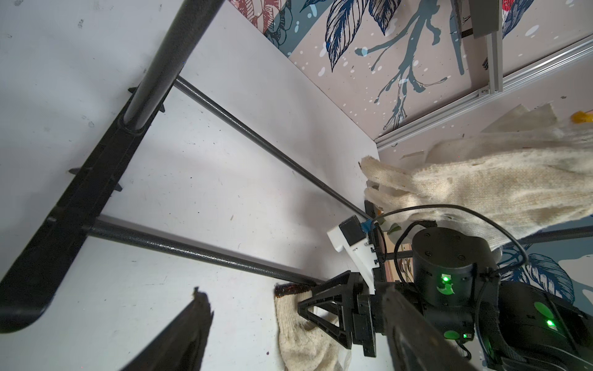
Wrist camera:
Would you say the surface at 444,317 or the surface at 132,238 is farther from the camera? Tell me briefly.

Probably the surface at 444,317.

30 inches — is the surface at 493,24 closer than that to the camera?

yes

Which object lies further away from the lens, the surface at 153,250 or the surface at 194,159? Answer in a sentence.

I think the surface at 194,159.

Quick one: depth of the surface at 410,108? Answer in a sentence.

Its depth is about 32.7 inches.

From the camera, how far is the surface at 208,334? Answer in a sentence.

The camera is 3.7 inches from the surface at 208,334.

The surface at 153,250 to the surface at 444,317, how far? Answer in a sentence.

My estimate is 12.1 inches.

